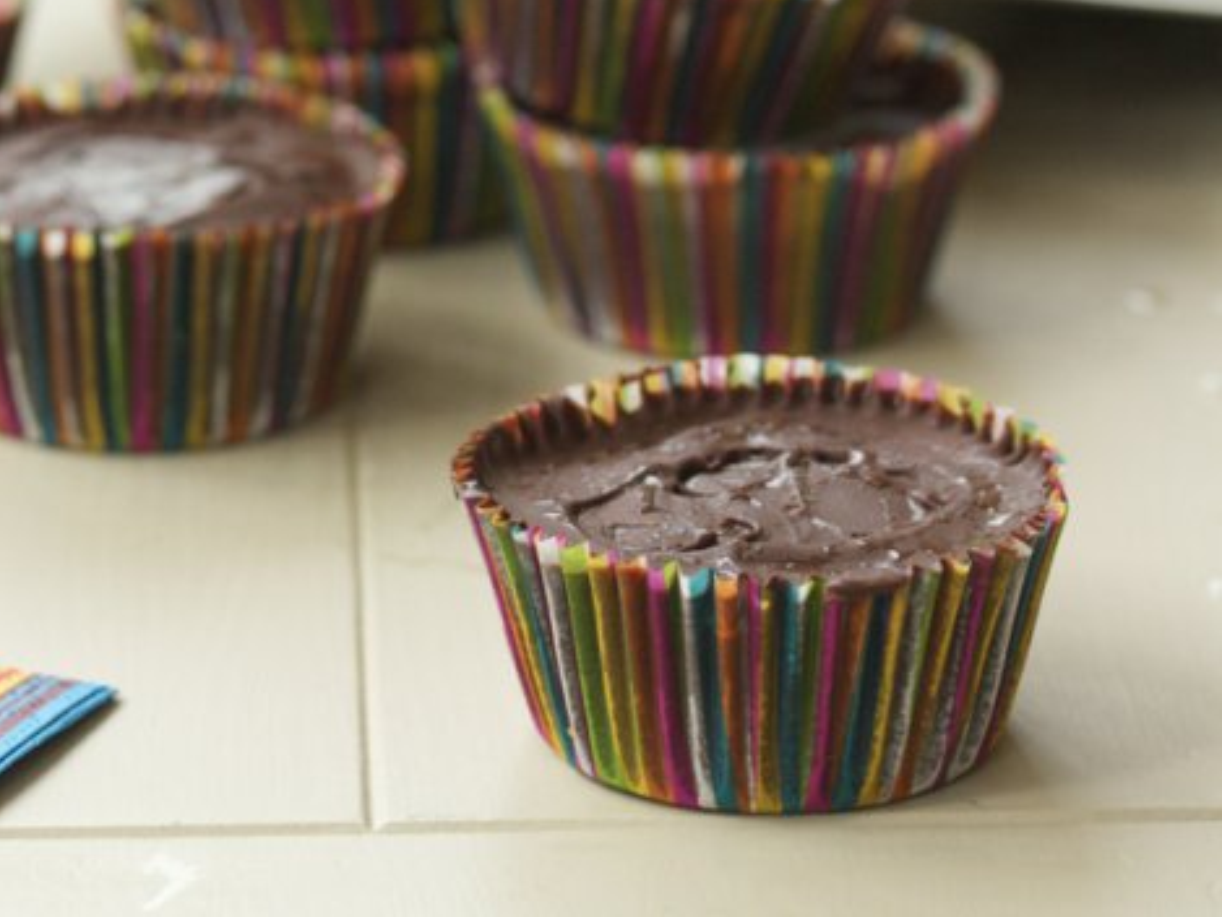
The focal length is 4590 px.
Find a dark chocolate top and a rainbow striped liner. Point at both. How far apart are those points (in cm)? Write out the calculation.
Dark chocolate top: pixel (777, 488), depth: about 51.5 cm
Rainbow striped liner: pixel (756, 636), depth: about 49.4 cm
Gap across the image: about 1.5 cm
Depth gap = 51.5 - 49.4 = 2.1 cm
Straight-line distance = sqrt(gap across the image^2 + depth gap^2) = sqrt(1.5^2 + 2.1^2) = 2.6 cm
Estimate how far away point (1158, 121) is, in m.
0.69
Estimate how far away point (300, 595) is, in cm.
56.0
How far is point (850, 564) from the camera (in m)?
0.50
